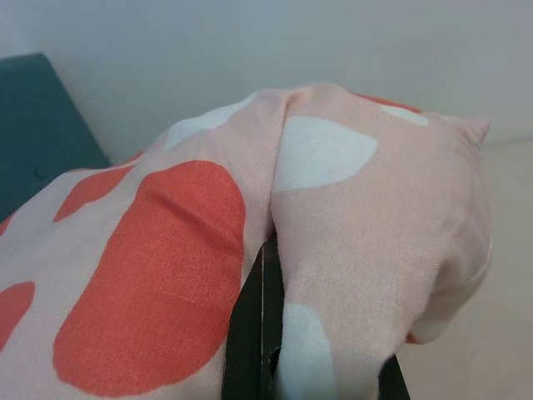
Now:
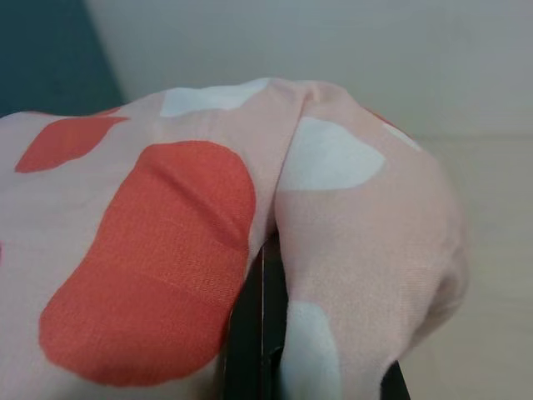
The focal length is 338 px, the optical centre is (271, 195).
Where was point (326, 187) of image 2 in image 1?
moved
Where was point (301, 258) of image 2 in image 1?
moved
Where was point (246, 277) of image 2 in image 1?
moved
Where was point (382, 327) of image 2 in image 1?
moved
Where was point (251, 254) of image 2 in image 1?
moved
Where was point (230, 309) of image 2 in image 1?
moved
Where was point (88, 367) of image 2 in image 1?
moved
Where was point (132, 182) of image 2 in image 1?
moved
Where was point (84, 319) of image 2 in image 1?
moved
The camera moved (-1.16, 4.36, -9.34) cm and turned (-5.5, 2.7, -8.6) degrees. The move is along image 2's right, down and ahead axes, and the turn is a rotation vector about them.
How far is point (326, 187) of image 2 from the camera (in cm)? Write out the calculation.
Same point in image 1: it moved, so can't triangulate
Depth ≈ 9.2 cm
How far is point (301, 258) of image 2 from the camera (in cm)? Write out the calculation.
Same point in image 1: it moved, so can't triangulate
Depth ≈ 7.7 cm
